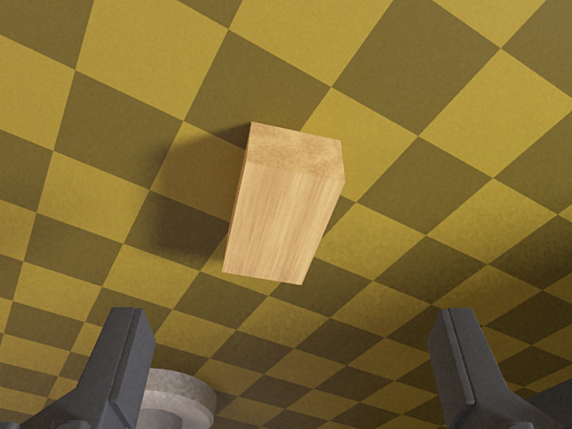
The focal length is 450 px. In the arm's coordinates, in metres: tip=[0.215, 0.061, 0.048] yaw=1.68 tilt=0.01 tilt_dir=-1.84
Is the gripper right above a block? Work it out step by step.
Block: at (282, 202)
Spot straight below the gripper: (294, 115)
Gap right in the picture ~ -0.004 m
Gap up in the picture ~ -0.024 m
Picture right, in the arm's axes = (cos(yaw), sin(yaw)) = (cos(1.68), sin(1.68)) = (-0.109, 0.994)
Picture up, in the arm's axes = (-sin(yaw), cos(yaw)) = (-0.994, -0.109)
Move = gap right * picture right + gap up * picture up = -0.004 * (-0.109, 0.994) + (-0.024) * (-0.994, -0.109) = (0.024, -0.001) m
New position = tip + move = (0.215, 0.061) + (0.024, -0.001) = (0.239, 0.060) m
Distance to move = sqrt(0.024**2 + (-0.001)**2) = 0.024 m
Lined up (within 0.02 m)? 0.024 >= 0.02, so no
